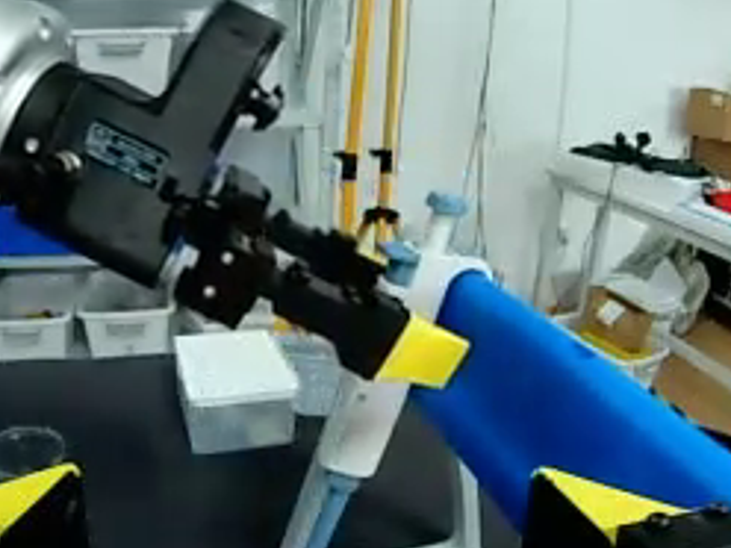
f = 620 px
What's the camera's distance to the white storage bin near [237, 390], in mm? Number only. 559
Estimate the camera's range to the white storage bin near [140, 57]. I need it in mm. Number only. 1579
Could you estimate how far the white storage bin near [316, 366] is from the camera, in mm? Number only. 676
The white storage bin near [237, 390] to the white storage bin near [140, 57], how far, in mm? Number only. 1280
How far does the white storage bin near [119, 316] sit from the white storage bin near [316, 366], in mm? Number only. 1309
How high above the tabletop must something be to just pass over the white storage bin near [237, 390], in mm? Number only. 64
